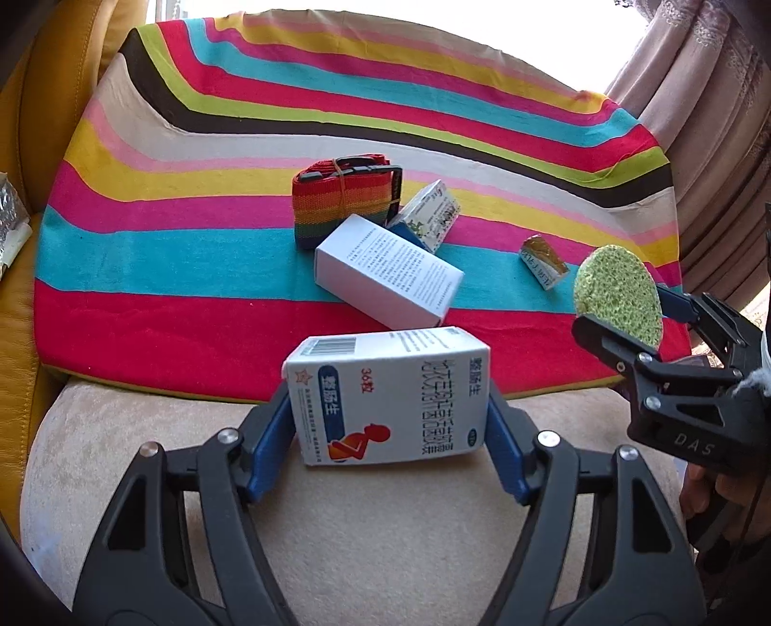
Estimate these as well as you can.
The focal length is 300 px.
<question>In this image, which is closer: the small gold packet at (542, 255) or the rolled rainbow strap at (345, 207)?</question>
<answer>The rolled rainbow strap</answer>
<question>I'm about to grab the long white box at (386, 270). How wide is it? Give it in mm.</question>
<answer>53 millimetres</answer>
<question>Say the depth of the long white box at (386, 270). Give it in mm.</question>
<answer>168 millimetres</answer>
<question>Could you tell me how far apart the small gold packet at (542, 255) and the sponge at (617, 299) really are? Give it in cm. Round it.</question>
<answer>11 centimetres</answer>
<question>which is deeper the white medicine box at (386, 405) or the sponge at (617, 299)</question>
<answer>The sponge</answer>
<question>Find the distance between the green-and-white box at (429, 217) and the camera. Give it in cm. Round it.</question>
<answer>21 centimetres</answer>
